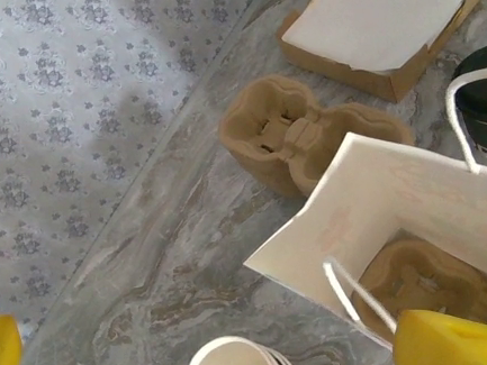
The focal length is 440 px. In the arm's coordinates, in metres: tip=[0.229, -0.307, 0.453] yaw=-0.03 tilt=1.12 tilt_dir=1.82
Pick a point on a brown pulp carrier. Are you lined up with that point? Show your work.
Brown pulp carrier: pixel (422, 281)
Going straight down, the gripper lands: below the picture
Error right in the picture ≈ 0.027 m
Error up in the picture ≈ 0.136 m
Picture right, in the arm's axes = (cos(yaw), sin(yaw)) = (cos(-0.03), sin(-0.03)) = (1.000, -0.030)
Picture up, in the arm's axes = (-sin(yaw), cos(yaw)) = (0.030, 1.000)
Move = error right × picture right + error up × picture up = 0.027 × (1.000, -0.030) + 0.136 × (0.030, 1.000) = (0.031, 0.135) m
New position = tip + move = (0.229, -0.307) + (0.031, 0.135) = (0.260, -0.172) m
Distance to move = √(0.031² + 0.135²) = 0.139 m
Lined up (within 0.02 m)? 0.139 ≥ 0.02, so no
